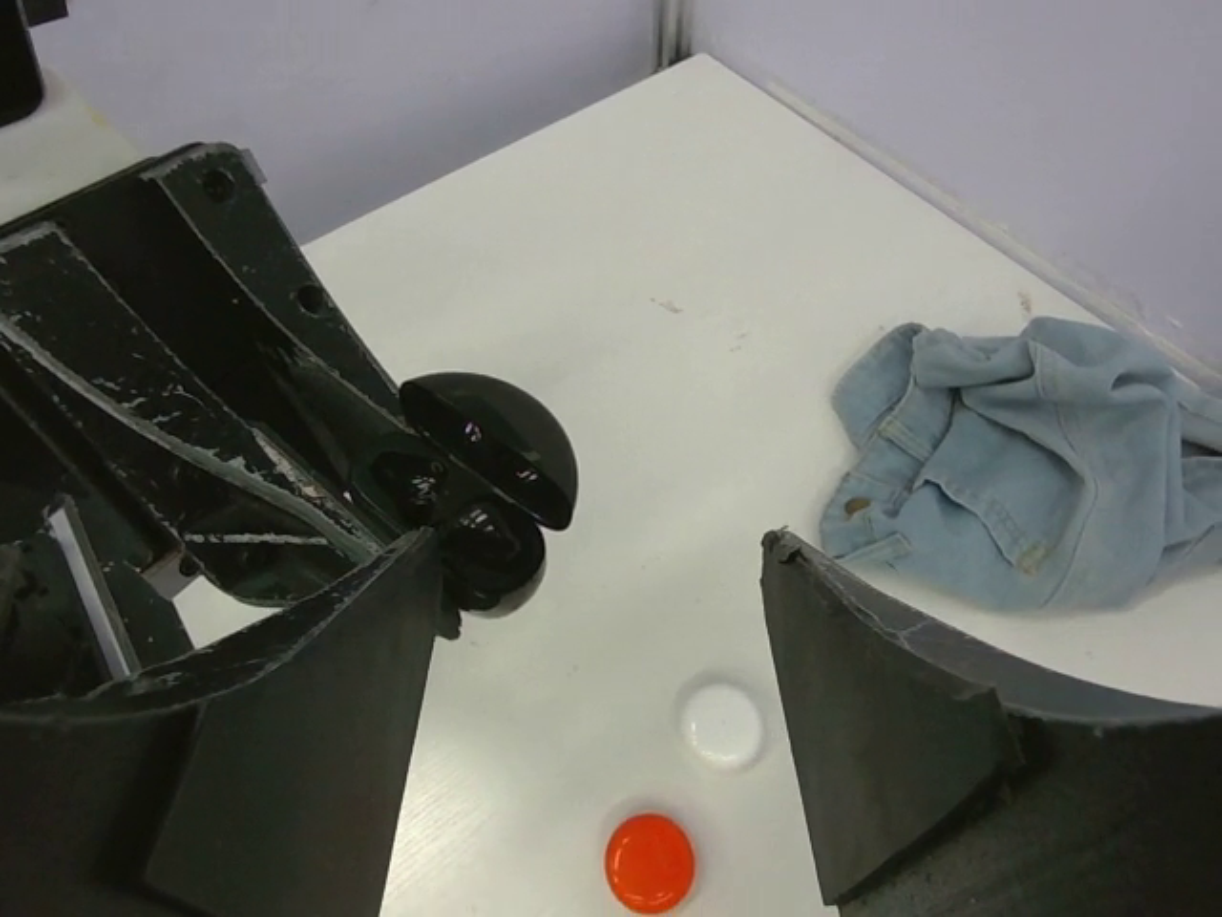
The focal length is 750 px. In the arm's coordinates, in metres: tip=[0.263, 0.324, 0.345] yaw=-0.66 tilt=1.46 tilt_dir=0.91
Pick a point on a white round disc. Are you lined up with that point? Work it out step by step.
White round disc: pixel (726, 723)
Spot straight below the gripper: (618, 800)
Error right in the image: about 0.066 m
Error up in the image: about 0.042 m
Image right, in the arm's axes = (cos(yaw), sin(yaw)) = (cos(-0.66), sin(-0.66)) = (0.790, -0.613)
Image up, in the arm's axes = (-sin(yaw), cos(yaw)) = (0.613, 0.790)
Move = error right * image right + error up * image up = 0.066 * (0.790, -0.613) + 0.042 * (0.613, 0.790) = (0.078, -0.007) m
Target = tip + move = (0.263, 0.324) + (0.078, -0.007) = (0.341, 0.317) m
Length of the move = sqrt(0.078^2 + (-0.007)^2) = 0.078 m
Lined up (within 0.02 m)? 0.078 >= 0.02, so no
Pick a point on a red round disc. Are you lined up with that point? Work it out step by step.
Red round disc: pixel (650, 862)
Spot straight below the gripper: (618, 800)
Error right in the image: about 0.017 m
Error up in the image: about -0.034 m
Image right, in the arm's axes = (cos(yaw), sin(yaw)) = (cos(-0.66), sin(-0.66)) = (0.790, -0.613)
Image up, in the arm's axes = (-sin(yaw), cos(yaw)) = (0.613, 0.790)
Move = error right * image right + error up * image up = 0.017 * (0.790, -0.613) + (-0.034) * (0.613, 0.790) = (-0.007, -0.037) m
Target = tip + move = (0.263, 0.324) + (-0.007, -0.037) = (0.256, 0.287) m
Length of the move = sqrt((-0.007)^2 + (-0.037)^2) = 0.038 m
Lined up (within 0.02 m)? 0.038 >= 0.02, so no
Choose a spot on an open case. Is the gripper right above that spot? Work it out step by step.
Open case: pixel (487, 459)
Spot straight below the gripper: (618, 800)
Error right in the image: about -0.023 m
Error up in the image: about 0.017 m
Image right, in the arm's axes = (cos(yaw), sin(yaw)) = (cos(-0.66), sin(-0.66)) = (0.790, -0.613)
Image up, in the arm's axes = (-sin(yaw), cos(yaw)) = (0.613, 0.790)
Move = error right * image right + error up * image up = -0.023 * (0.790, -0.613) + 0.017 * (0.613, 0.790) = (-0.008, 0.028) m
Target = tip + move = (0.263, 0.324) + (-0.008, 0.028) = (0.255, 0.352) m
Length of the move = sqrt((-0.008)^2 + 0.028^2) = 0.029 m
Lined up (within 0.02 m)? 0.029 >= 0.02, so no
